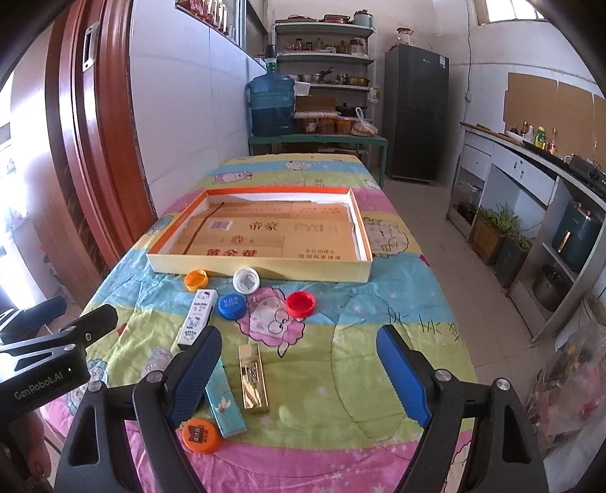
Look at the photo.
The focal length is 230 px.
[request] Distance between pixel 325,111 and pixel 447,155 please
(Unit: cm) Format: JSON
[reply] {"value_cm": 165.6}
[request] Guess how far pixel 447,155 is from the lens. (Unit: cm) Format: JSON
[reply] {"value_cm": 194.8}
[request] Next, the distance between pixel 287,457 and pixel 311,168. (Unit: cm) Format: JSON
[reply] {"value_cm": 67.7}
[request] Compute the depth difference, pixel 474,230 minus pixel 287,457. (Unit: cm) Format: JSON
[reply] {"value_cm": 104.3}
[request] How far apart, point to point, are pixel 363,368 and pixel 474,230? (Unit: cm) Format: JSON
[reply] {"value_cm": 147.3}
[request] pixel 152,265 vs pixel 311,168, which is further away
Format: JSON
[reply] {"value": "pixel 311,168"}
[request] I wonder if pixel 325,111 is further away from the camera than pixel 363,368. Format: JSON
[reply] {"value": true}
